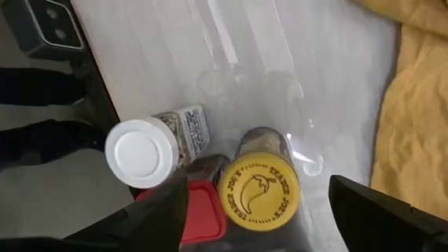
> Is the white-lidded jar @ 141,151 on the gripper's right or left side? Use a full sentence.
Relative to the gripper, the white-lidded jar @ 141,151 is on the left.
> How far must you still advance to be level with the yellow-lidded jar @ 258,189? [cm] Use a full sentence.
The axial distance from the jaws to the yellow-lidded jar @ 258,189 is 4 centimeters.
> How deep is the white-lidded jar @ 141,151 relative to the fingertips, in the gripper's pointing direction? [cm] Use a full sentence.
Looking down the gripper's axis, the fingertips are behind the white-lidded jar @ 141,151 by 5 centimeters.
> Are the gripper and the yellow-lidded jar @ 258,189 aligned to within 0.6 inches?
no
